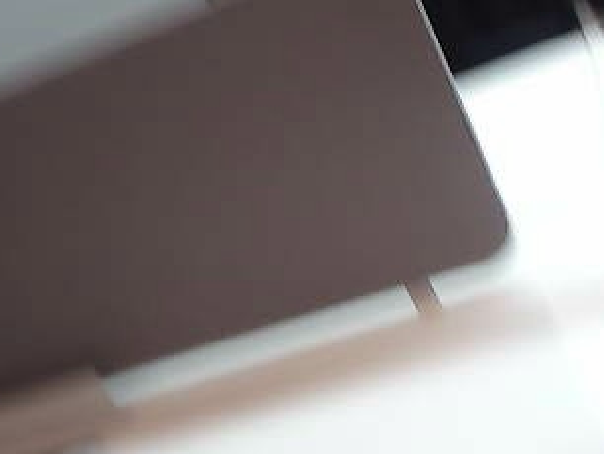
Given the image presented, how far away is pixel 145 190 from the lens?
0.813m

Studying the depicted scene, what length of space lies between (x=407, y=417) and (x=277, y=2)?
0.341 m

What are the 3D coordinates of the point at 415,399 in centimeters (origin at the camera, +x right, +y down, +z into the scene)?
(9.1, 13.8, 71.2)

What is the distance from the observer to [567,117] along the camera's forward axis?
1.138 meters

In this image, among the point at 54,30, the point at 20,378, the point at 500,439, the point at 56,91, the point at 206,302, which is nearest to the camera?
the point at 500,439

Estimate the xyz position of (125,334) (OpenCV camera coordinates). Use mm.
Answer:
(-170, 104, 892)

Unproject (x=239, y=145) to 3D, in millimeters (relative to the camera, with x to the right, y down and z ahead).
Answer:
(-53, -70, 775)

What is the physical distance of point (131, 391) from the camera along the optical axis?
0.932m

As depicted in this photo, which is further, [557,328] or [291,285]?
[291,285]

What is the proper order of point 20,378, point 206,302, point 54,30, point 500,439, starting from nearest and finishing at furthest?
point 500,439 < point 206,302 < point 20,378 < point 54,30

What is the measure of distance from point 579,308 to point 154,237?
0.382 meters

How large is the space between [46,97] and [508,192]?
1.655 ft

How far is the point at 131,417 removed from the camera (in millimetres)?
928

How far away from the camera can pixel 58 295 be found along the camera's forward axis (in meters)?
0.884

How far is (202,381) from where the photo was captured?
92.3 cm

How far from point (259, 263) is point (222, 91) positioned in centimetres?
16.4

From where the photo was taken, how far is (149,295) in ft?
2.837

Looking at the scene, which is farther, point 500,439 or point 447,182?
point 447,182

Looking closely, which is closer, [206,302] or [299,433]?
[299,433]

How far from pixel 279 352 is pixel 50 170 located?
274mm

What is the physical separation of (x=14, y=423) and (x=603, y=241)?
0.596 m

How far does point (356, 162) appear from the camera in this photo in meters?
0.761

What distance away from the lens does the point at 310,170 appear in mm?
773
